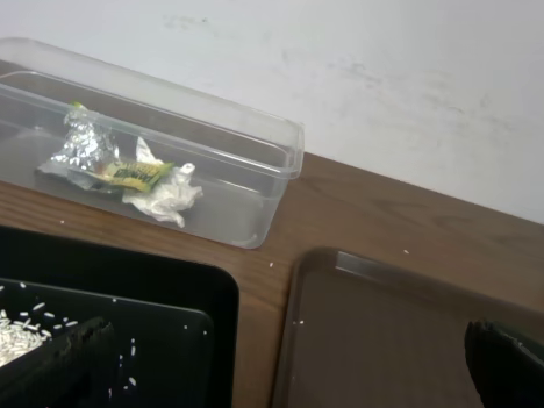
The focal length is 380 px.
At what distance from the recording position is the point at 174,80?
0.58 meters

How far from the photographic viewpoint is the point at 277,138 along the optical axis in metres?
0.43

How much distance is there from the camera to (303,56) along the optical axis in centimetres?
55.0

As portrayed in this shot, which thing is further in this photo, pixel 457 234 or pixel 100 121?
pixel 457 234

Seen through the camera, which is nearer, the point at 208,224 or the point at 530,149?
the point at 208,224

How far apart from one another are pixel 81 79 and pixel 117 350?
313 mm

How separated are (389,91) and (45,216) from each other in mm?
474

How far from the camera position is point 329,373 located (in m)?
0.28

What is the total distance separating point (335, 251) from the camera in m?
0.39

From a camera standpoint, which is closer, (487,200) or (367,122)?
(367,122)

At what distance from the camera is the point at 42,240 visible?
0.27 meters

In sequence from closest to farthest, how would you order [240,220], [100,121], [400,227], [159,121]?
[100,121] < [240,220] < [159,121] < [400,227]

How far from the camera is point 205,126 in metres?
0.44

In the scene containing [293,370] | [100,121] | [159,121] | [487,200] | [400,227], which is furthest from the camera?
[487,200]

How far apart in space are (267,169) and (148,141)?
0.10 m

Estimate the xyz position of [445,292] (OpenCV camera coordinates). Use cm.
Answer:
(18.7, 9.5, 39.6)

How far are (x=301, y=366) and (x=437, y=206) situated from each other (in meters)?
0.41

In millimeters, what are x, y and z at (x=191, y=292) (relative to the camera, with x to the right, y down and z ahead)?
(-61, 67, 288)

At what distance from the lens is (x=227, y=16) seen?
0.53 metres

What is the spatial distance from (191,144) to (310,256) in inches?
6.38

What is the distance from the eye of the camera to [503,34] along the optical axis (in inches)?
20.01

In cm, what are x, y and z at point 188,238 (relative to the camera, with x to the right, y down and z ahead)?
(-7.9, 3.3, 36.5)

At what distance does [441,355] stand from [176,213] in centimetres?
27.2
